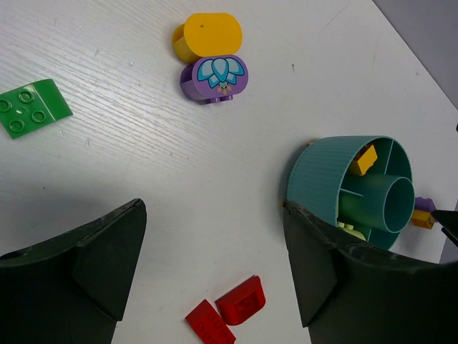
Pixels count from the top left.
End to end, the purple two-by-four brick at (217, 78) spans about 2.7 inches.
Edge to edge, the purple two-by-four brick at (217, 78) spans 1.7 inches.
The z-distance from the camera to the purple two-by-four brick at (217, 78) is 10.7 inches.
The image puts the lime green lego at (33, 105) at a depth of 8.4 inches.
